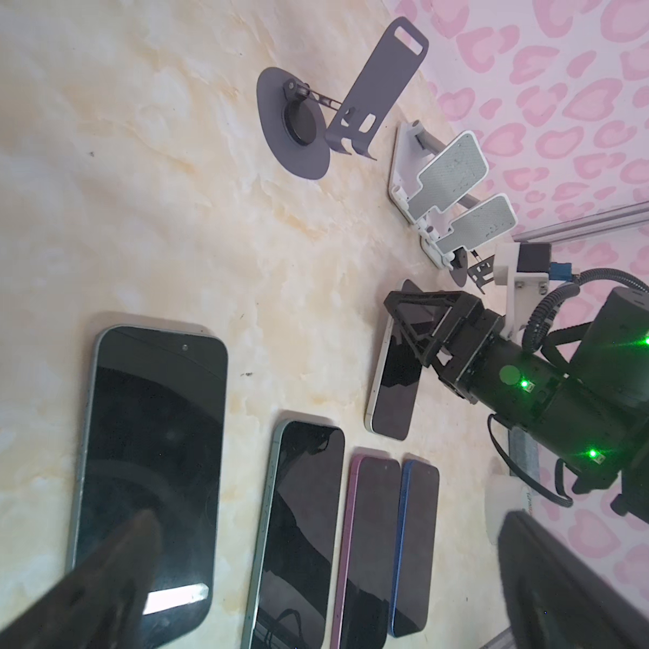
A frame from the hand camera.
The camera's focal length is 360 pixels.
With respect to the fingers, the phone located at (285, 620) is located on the left.
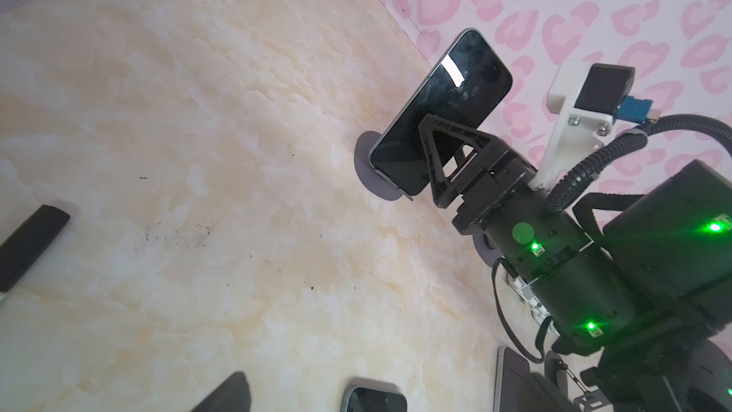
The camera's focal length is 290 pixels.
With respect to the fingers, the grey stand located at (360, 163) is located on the left.
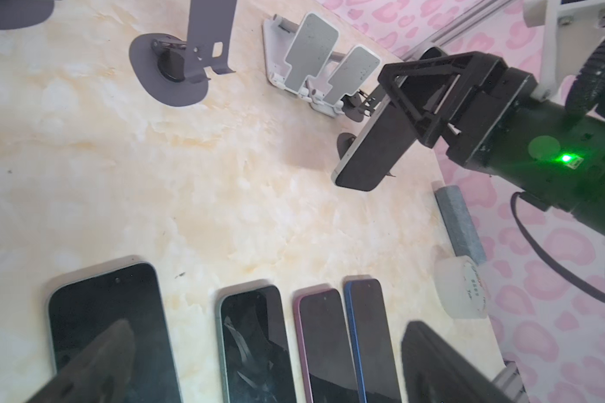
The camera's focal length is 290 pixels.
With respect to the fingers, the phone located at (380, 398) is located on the right.
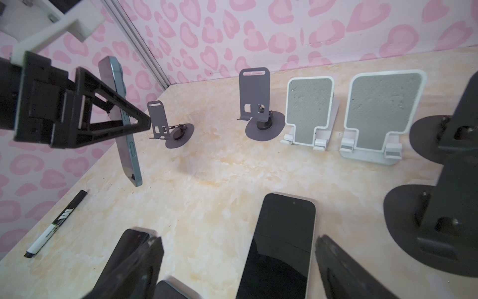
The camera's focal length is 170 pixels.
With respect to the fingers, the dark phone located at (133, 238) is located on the left.
